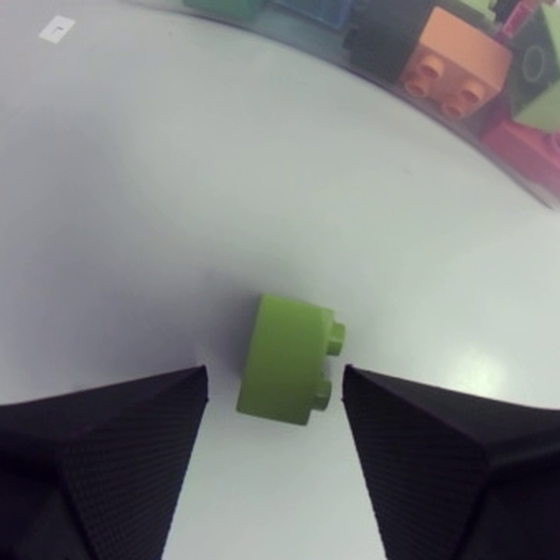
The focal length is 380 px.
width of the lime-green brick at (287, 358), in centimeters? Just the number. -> 2.1
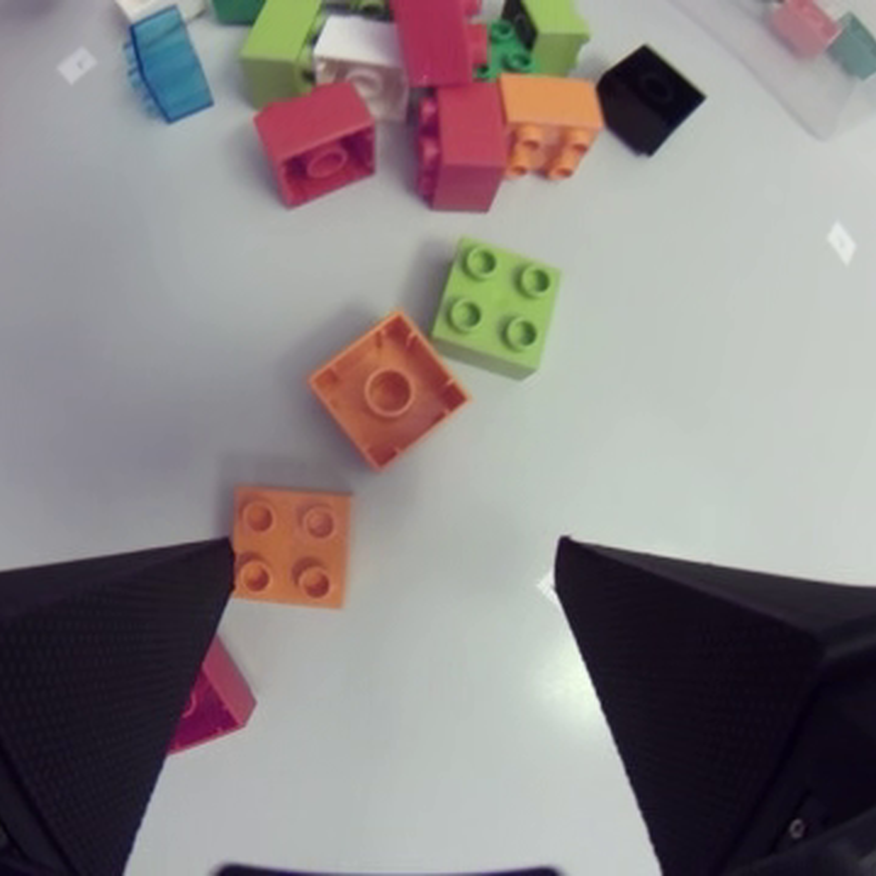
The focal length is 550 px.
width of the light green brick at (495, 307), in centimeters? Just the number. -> 3.2
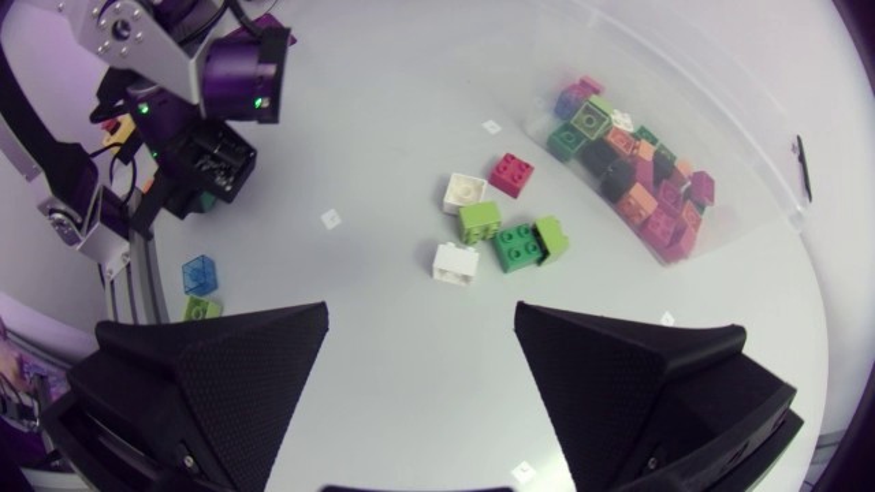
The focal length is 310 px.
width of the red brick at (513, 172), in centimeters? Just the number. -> 3.3
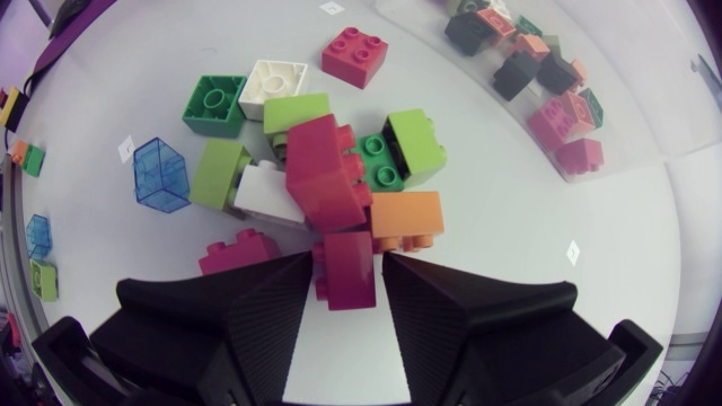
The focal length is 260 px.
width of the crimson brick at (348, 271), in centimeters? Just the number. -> 1.8
